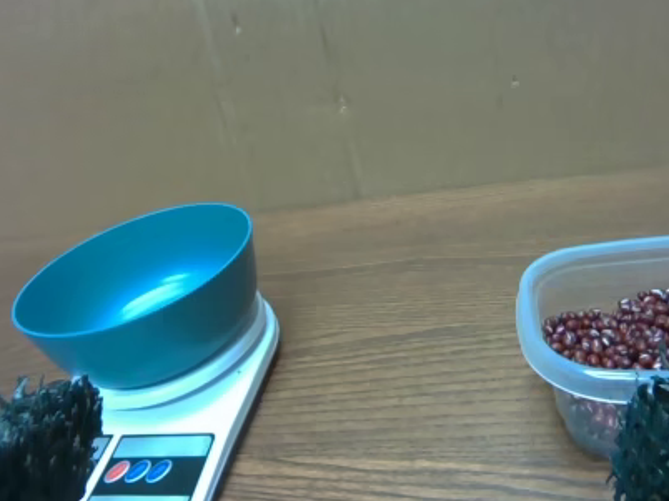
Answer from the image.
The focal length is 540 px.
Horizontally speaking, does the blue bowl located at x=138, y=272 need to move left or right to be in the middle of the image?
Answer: Right
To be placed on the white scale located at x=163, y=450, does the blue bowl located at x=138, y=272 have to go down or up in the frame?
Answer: Down
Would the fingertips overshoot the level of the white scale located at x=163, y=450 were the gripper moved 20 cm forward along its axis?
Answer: Yes
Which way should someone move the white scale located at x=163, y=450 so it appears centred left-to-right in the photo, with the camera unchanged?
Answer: Right
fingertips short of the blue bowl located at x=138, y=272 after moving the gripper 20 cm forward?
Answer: Yes
